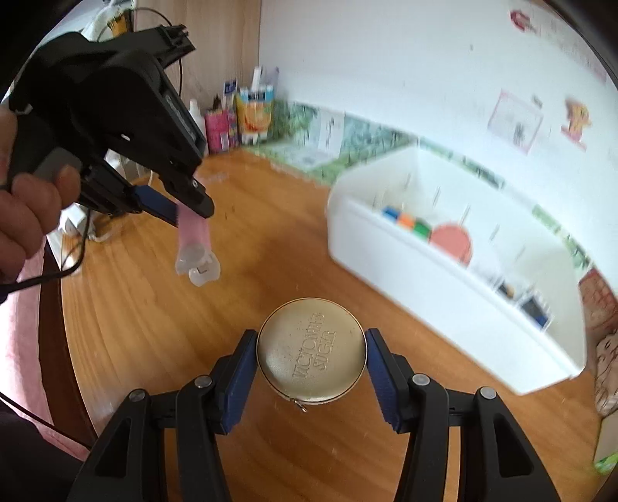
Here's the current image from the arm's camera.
need distance the surface at (404, 289) to the surface at (249, 341)
Use a full sentence. The surface at (404, 289) and the surface at (249, 341) are 18.7 cm apart.
I need to know which is nearer the camera, the surface at (154, 109) or the surface at (404, 289). Use a full sentence. Looking at the surface at (154, 109) and the surface at (404, 289), what sits nearer the lens is the surface at (154, 109).
What is the Euclidean distance between the surface at (381, 114) and the surface at (154, 109)? Use a full sentence. The segment joining the surface at (381, 114) and the surface at (154, 109) has a length of 39.9 cm.
how far is the surface at (310, 263) from the surface at (461, 240) in real life
Use a full sentence. The estimated distance from the surface at (310, 263) to the surface at (461, 240) is 17.2 cm.
Give me the depth of the surface at (374, 269). Use a full sentence. In this image, the depth of the surface at (374, 269) is roughly 26.0 cm.
Which is at a greater distance from the camera, the surface at (461, 240) or the surface at (249, 341)? Use a full sentence. Of the two, the surface at (461, 240) and the surface at (249, 341), the farther is the surface at (461, 240).
